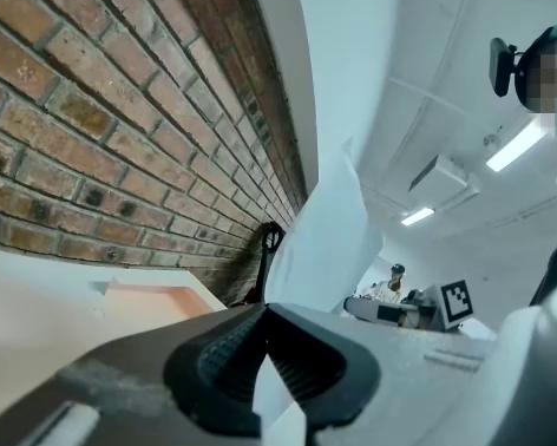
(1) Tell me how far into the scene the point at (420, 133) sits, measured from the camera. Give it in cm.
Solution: 187.3 centimetres.
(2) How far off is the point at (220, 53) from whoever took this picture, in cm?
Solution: 28.3 centimetres.
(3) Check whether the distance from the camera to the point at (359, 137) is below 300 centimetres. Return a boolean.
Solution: True
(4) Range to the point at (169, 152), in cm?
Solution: 32.9 centimetres.
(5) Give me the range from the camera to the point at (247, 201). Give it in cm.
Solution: 72.5 centimetres.
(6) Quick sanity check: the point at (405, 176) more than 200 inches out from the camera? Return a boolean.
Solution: False
